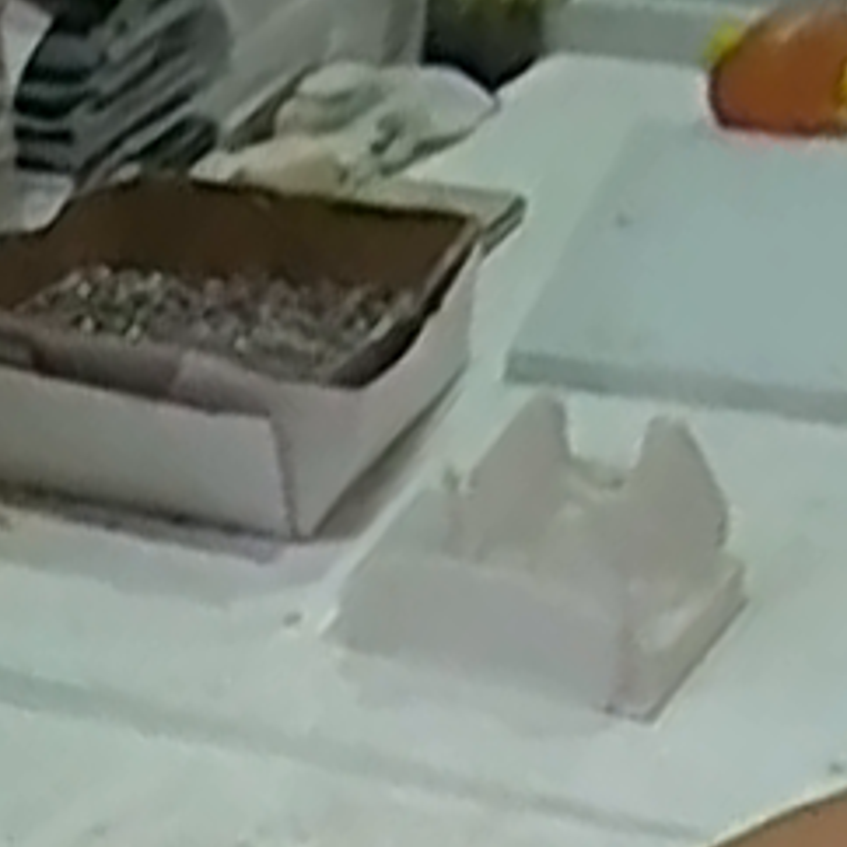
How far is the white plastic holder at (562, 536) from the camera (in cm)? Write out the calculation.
Endpoints: (379, 536), (732, 622)
True size: about 11.8 cm
Apparent size = sqrt((732 - 379)^2 + (622 - 536)^2) = 363 px
Focal length: about 2500 px
Depth = focal length * true size / apparent size = 2500 * 11.8 / 363 = 81.3 cm
